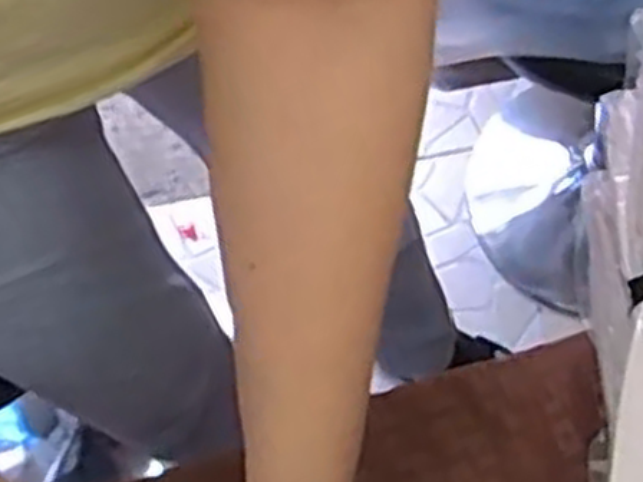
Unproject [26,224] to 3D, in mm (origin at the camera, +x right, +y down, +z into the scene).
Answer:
(-155, -8, 597)

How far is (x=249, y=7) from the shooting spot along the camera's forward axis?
33.8 cm

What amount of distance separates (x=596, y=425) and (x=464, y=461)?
7.3 cm

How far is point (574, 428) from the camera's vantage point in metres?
0.532

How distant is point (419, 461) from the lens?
1.790 feet

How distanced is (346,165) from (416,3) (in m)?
0.060

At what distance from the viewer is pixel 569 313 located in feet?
4.120

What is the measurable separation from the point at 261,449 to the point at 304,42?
0.164 meters

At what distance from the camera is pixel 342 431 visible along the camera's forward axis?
0.397m

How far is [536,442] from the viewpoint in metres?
0.535

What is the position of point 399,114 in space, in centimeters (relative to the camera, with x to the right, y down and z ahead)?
(2.8, -4.3, 35.7)

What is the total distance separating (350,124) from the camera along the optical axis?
1.159 feet

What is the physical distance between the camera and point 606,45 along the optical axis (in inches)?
32.86

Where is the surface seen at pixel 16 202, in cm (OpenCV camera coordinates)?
(-15.6, -1.9, 58.5)

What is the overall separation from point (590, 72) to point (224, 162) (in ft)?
1.883

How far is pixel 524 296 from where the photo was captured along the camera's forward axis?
1279 millimetres
